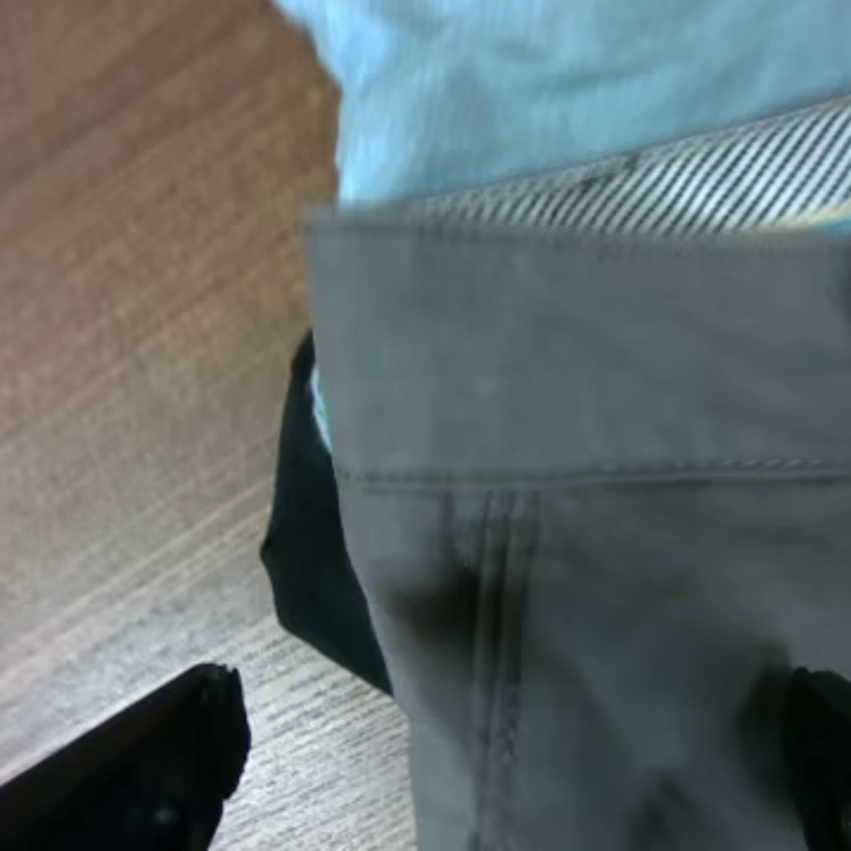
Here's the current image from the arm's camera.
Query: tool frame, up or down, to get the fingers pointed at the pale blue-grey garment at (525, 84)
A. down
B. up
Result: B
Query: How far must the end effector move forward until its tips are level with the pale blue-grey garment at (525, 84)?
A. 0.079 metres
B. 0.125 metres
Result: A
